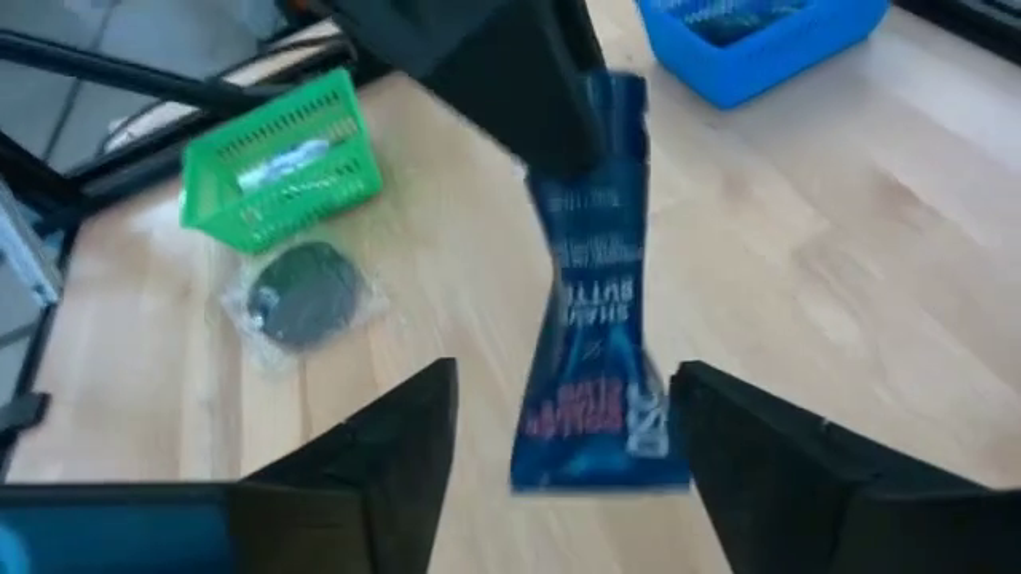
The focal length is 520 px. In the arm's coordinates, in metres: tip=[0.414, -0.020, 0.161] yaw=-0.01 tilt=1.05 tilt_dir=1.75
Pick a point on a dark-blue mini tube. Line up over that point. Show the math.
Dark-blue mini tube: pixel (592, 302)
Spot straight below the gripper: (572, 395)
Error right in the picture ≈ 0.009 m
Error up in the picture ≈ 0.016 m
Picture right, in the arm's axes = (cos(yaw), sin(yaw)) = (cos(-0.01), sin(-0.01)) = (1.000, -0.010)
Picture up, in the arm's axes = (-sin(yaw), cos(yaw)) = (0.010, 1.000)
Move = error right × picture right + error up × picture up = 0.009 × (1.000, -0.010) + 0.016 × (0.010, 1.000) = (0.009, 0.016) m
Target = tip + move = (0.414, -0.020) + (0.009, 0.016) = (0.423, -0.004) m
Distance to move = √(0.009² + 0.016²) = 0.018 m
Lined up already (within 0.02 m)? 0.018 < 0.02, so yes
